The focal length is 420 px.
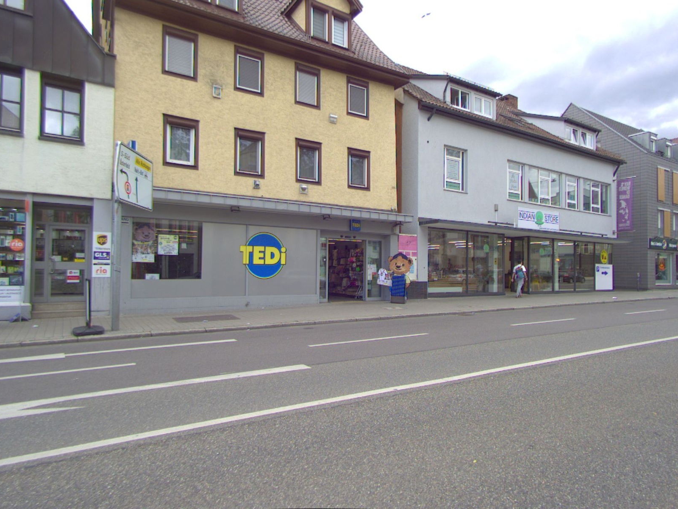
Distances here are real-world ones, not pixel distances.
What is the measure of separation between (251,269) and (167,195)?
141 inches

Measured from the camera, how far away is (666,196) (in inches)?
1232

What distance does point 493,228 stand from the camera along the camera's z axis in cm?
2063

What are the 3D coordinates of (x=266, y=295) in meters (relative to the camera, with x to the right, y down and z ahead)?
(-2.47, 1.33, 14.09)

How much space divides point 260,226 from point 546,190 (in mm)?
17315

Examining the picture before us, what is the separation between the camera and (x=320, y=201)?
50.4ft

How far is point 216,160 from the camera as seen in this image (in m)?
13.2

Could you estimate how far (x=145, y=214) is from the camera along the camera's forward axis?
1199 centimetres

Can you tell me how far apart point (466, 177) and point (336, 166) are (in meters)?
7.22

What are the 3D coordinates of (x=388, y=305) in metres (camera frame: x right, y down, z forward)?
(1.70, 1.70, 14.59)

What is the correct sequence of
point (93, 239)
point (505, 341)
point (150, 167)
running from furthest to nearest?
1. point (93, 239)
2. point (150, 167)
3. point (505, 341)

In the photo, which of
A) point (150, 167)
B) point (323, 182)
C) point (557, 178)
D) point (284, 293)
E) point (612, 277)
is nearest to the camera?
point (150, 167)

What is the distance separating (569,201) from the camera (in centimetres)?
2556

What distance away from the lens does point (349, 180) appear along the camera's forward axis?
16.3 meters

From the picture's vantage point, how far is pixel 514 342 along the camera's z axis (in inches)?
308

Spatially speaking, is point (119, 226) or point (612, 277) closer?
point (119, 226)

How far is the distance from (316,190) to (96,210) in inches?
281

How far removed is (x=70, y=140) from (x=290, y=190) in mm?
6651

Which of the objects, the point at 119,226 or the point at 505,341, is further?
the point at 119,226

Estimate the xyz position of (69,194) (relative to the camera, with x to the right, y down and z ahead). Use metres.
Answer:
(-7.30, -1.58, 11.06)

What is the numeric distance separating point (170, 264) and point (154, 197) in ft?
6.58

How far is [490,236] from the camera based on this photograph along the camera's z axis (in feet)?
70.5

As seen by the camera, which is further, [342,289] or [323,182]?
[342,289]
